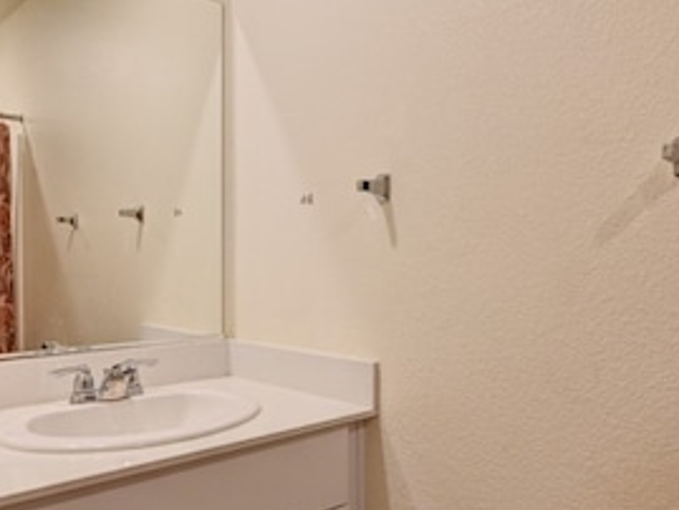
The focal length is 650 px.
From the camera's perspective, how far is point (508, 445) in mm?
1155

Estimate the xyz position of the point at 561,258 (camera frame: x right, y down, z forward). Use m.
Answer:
(0.38, 0.01, 1.08)

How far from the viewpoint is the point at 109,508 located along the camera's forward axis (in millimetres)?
1025

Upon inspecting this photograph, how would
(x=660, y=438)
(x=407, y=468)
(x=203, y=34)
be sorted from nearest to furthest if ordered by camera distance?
(x=660, y=438), (x=407, y=468), (x=203, y=34)

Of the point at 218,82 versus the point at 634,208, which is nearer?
the point at 634,208

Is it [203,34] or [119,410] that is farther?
[203,34]

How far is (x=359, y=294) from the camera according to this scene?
145cm

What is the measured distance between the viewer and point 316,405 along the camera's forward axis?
1.45 m

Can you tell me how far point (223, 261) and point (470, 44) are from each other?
93 cm

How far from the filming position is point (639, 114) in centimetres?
98

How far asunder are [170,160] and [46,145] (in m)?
0.32

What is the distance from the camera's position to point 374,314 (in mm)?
1411

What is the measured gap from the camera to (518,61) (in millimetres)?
1146

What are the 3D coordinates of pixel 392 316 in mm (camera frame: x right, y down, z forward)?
(116, 133, 1371)

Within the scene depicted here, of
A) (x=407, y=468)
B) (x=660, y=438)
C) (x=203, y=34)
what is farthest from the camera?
(x=203, y=34)

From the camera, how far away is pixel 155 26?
1.74 m

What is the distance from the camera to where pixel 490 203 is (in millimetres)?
1186

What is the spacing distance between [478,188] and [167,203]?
3.02ft

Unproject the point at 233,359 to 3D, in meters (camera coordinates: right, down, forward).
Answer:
(-0.29, 0.29, 1.81)

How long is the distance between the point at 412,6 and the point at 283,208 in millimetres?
585

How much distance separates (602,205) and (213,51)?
1214 millimetres

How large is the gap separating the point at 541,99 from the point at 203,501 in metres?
0.91

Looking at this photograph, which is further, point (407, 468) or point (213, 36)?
point (213, 36)
